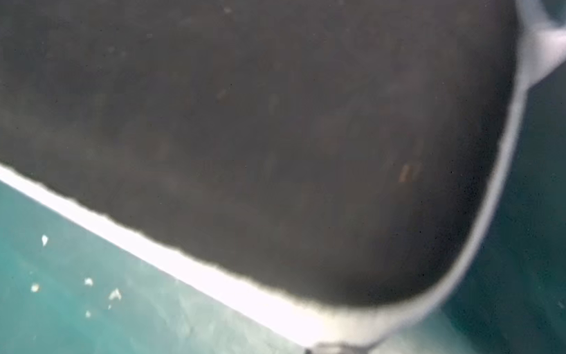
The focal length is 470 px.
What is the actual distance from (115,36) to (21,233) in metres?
0.11

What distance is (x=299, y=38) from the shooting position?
0.10 metres

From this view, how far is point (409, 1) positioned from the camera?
96mm

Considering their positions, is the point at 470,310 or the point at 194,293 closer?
the point at 470,310

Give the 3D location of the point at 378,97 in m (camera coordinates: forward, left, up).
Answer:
(0.090, -0.019, 0.015)

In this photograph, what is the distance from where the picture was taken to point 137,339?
6.52 inches

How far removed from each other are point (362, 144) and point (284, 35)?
0.094ft

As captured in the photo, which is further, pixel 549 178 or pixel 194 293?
pixel 194 293

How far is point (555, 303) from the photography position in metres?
0.12

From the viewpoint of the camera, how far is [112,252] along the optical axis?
0.17 meters

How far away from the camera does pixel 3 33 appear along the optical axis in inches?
4.59

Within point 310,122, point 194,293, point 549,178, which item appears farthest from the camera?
point 194,293

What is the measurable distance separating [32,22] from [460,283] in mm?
125

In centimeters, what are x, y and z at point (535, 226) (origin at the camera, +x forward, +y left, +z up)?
(11.8, -6.6, -1.2)

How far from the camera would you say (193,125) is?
0.10m

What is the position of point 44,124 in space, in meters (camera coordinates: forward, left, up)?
(0.108, 0.053, 0.012)

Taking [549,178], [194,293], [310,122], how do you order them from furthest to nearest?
1. [194,293]
2. [549,178]
3. [310,122]

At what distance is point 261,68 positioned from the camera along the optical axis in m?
0.10

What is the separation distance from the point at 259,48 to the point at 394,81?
3.0 centimetres

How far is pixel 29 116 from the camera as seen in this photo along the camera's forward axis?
0.11m

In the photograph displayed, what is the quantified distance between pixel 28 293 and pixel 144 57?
11.7 cm

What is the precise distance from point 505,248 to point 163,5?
0.10m
